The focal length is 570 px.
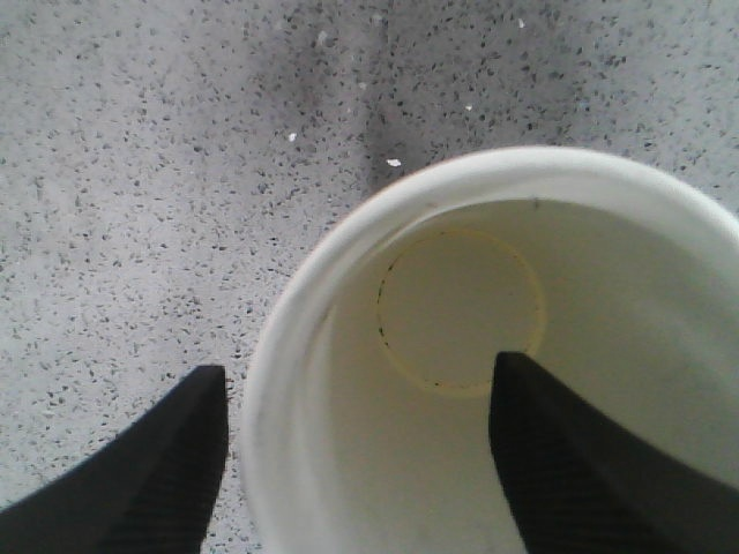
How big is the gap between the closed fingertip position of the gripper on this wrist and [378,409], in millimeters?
59

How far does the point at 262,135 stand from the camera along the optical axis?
0.735 ft

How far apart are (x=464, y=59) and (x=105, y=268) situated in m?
0.163

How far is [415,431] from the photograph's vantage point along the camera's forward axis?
17.7cm

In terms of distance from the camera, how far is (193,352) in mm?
230

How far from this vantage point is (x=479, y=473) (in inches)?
6.33

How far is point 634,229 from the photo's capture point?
0.342 feet

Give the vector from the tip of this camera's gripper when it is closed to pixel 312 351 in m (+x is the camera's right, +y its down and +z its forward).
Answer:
(-0.010, -0.011, -0.005)

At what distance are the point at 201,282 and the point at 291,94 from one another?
0.271 feet

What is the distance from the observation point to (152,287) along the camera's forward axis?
230 millimetres

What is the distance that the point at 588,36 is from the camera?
21.0 centimetres

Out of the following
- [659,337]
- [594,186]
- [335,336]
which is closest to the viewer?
[594,186]

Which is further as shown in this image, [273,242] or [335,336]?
[273,242]

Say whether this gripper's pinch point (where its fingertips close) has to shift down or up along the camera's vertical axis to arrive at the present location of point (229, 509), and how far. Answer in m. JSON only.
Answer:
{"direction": "down", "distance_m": 0.072}

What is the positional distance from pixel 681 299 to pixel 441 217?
0.311ft

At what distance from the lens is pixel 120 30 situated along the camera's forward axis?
0.227 m

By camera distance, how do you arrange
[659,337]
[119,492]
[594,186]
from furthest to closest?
[659,337] > [594,186] > [119,492]

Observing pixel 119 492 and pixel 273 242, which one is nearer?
pixel 119 492

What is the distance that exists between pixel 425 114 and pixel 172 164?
0.101 metres

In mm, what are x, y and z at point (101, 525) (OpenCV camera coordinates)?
(-29, 30, 64)

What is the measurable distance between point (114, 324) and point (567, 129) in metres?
0.192

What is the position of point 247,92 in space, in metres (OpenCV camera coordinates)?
(-0.044, -0.064, 0.224)

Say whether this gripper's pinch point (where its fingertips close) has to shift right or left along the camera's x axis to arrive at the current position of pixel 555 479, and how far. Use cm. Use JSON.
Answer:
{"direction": "right", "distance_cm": 3.0}

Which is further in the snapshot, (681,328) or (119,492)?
(681,328)

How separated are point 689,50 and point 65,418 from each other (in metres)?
0.279

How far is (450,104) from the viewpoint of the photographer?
0.216 metres

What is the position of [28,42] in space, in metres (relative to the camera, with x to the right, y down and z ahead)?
(-0.133, -0.086, 0.230)
